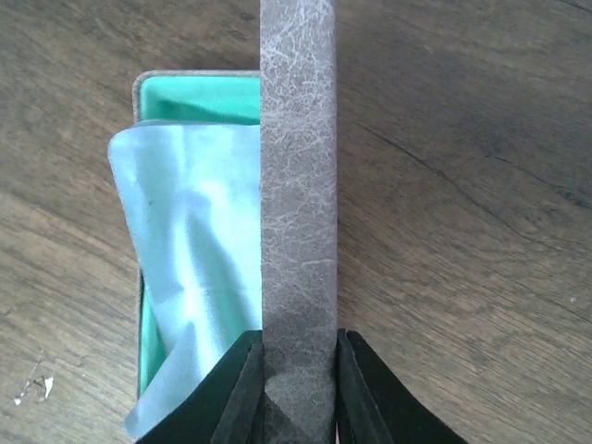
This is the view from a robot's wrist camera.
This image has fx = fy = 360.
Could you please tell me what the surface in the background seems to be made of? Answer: It seems to be made of wood, or something with a wood-grain look.
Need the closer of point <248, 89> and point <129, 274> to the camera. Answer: Point <248, 89>
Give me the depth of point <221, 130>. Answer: 14.4 centimeters
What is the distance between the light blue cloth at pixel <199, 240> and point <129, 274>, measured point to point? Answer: 5.1 centimeters
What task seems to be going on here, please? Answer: Opening or closing a grey case
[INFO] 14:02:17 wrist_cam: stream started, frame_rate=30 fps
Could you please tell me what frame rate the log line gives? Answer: 30 fps
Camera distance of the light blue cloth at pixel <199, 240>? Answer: 14.7 centimeters
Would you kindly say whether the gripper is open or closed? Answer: Closed on the grey object
